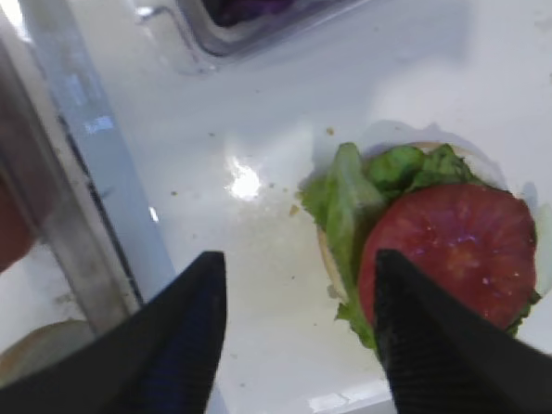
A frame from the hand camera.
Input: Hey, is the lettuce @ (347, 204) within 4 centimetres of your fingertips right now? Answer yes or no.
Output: No
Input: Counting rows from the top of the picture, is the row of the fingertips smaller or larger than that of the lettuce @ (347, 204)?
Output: Larger
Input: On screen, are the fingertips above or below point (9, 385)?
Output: Above
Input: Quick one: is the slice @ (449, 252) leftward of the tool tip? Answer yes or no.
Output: No
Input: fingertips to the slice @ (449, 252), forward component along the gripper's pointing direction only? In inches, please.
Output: 1.8
